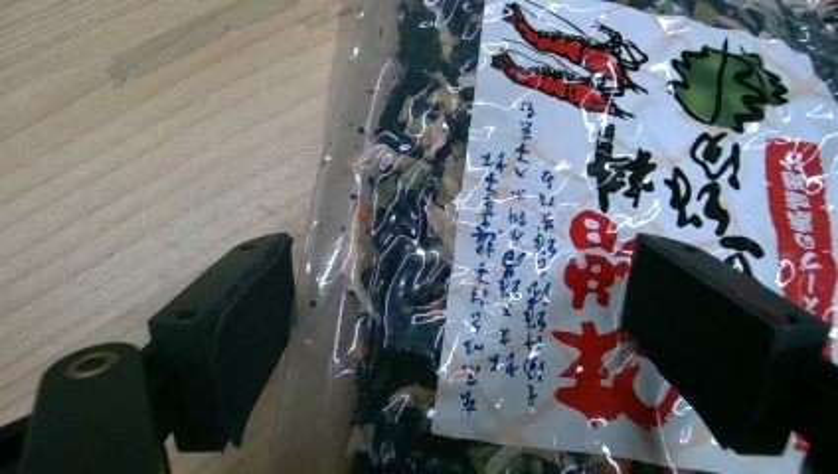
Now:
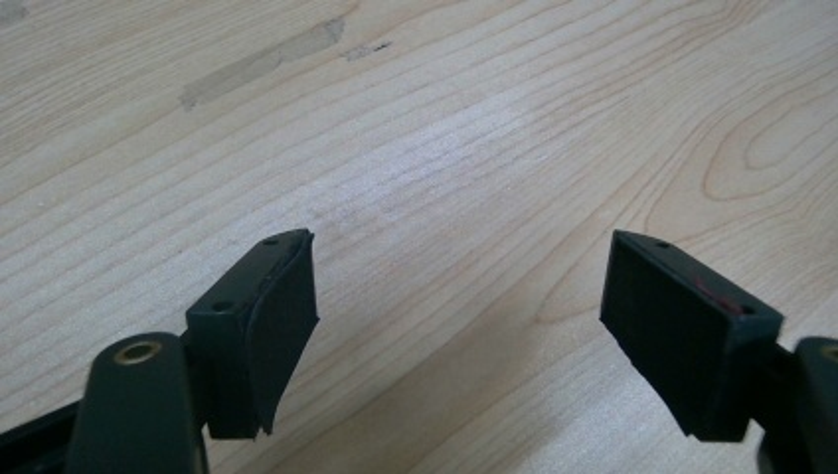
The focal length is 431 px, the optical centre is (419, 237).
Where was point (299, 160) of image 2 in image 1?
[249, 147]
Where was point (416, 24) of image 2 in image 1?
out of view
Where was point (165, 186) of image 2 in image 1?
[91, 177]
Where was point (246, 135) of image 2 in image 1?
[187, 116]
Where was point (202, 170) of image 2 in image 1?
[136, 159]
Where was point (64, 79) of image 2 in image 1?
out of view
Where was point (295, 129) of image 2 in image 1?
[245, 110]
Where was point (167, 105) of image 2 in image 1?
[92, 80]
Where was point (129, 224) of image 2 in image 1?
[49, 222]
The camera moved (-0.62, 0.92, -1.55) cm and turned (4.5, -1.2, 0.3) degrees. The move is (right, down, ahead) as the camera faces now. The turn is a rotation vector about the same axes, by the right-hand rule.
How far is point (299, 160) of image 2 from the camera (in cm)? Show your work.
Same point in image 1: (249, 147)
Lens distortion: small
Corrected for the turn = (249, 147) rotated by (-4.5, 1.2, -0.3) degrees = (261, 183)
Disparity in x = 261 − 299 = -38 px
Pixels from centre = 261 − 419 = -158 px
Depth = (focal length × move right − pixels from centre × move ahead) ÷ disparity = (431 × (-0.62) − (-158) × (-1.55)) ÷ (-38) = (-267.22 − 244.9) ÷ (-38) = -512.12 ÷ (-38) = 13.5 cm
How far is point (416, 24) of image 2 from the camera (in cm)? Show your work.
Same point in image 1: out of view, so can't triangulate
Depth by eye ≈ 15.7 cm
